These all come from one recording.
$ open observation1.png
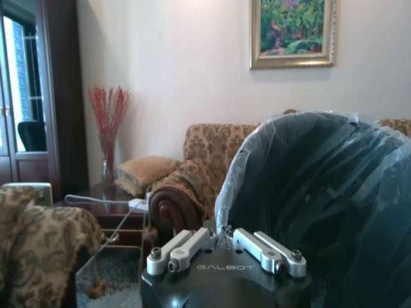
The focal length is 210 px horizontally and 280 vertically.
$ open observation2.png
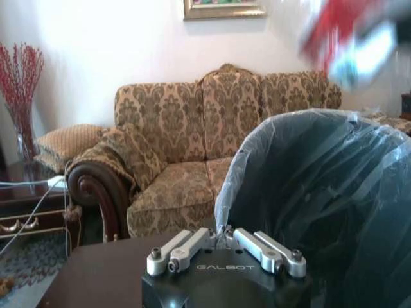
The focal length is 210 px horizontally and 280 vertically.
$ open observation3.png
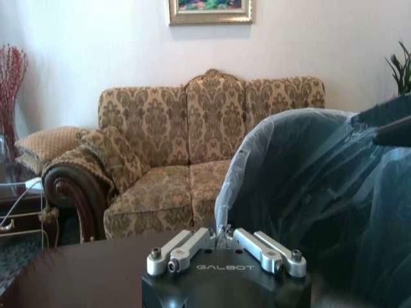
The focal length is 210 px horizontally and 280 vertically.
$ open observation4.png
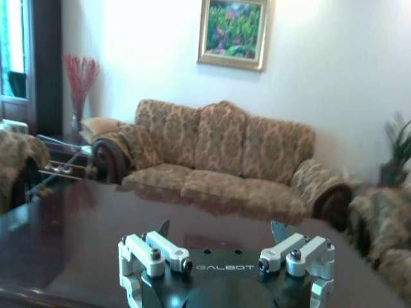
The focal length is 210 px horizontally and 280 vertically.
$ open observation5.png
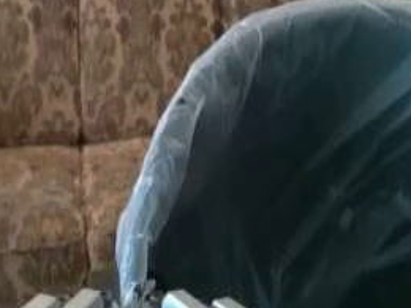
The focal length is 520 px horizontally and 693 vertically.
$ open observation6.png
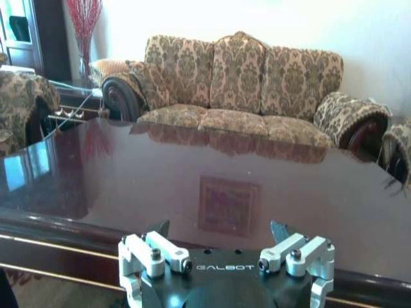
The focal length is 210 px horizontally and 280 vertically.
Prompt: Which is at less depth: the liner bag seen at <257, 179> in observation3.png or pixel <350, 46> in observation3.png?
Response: the liner bag seen at <257, 179> in observation3.png

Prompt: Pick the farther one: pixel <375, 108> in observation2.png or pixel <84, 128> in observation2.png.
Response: pixel <375, 108> in observation2.png

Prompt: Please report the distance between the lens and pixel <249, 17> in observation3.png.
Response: about 2.06 m

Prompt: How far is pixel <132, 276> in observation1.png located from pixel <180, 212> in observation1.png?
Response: about 0.77 m

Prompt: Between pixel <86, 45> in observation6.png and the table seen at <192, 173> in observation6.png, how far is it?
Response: about 2.40 m

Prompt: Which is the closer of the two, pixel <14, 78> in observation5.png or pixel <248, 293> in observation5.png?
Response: pixel <248, 293> in observation5.png

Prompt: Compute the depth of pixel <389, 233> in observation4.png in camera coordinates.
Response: about 1.36 m

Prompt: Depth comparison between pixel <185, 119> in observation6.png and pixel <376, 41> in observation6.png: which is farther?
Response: pixel <376, 41> in observation6.png

